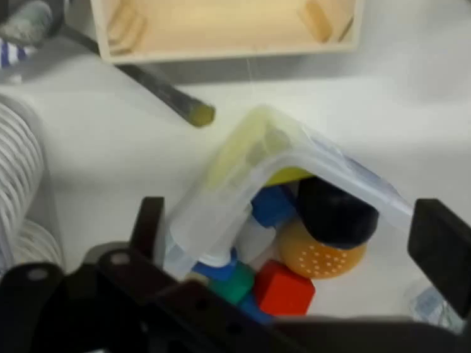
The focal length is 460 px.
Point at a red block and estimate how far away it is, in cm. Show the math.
Position in the image: (284, 290)
Edge pixels: (255, 279), (308, 305)
Size in the image = sqrt((308 - 255)^2 + (305 - 279)^2) = 59 px
Actual size: about 4.8 cm
Distance from the camera = focal length * actual size / size in the image = 460 * 4.8 / 59 = 37.4 cm
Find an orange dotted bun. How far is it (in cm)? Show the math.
Position in the image: (314, 260)
Edge pixels: (278, 239), (353, 267)
Size in the image = sqrt((353 - 278)^2 + (267 - 239)^2) = 80 px
Actual size: about 6.3 cm
Distance from the camera = focal length * actual size / size in the image = 460 * 6.3 / 80 = 36.2 cm
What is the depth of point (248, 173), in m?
0.222
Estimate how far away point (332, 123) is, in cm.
33.0
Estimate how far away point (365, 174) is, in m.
0.288
